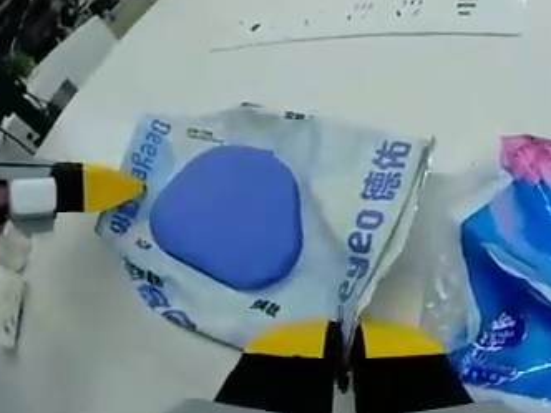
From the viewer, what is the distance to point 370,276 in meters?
0.12

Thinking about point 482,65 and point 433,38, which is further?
point 433,38

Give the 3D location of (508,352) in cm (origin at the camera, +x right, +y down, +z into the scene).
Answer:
(7.1, 5.0, 8.7)

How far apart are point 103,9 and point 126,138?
5110mm

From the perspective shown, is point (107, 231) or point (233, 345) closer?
point (233, 345)

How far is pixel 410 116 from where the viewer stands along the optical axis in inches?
6.39

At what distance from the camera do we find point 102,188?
0.22 m

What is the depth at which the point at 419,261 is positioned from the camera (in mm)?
128

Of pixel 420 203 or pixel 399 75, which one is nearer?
pixel 420 203

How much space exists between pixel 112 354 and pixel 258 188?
0.15 m

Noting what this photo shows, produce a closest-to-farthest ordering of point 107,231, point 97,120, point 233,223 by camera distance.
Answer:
point 233,223 → point 107,231 → point 97,120

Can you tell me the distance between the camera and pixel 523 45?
141mm

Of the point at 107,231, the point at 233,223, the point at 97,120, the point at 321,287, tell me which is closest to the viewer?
the point at 321,287

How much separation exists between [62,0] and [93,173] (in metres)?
5.37

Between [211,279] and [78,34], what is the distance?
7.050ft

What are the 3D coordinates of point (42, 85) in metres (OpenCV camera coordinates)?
(-1.391, -0.627, 1.619)

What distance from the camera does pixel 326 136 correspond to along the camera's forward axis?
0.15 meters

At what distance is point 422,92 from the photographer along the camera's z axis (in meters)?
0.17

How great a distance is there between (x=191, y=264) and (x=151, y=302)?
1.51 inches

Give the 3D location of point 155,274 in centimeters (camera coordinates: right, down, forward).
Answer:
(-7.0, 4.0, 19.2)

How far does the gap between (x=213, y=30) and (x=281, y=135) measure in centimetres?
26.4

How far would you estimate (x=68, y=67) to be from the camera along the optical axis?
1671mm

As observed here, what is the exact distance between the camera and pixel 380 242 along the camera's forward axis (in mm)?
118
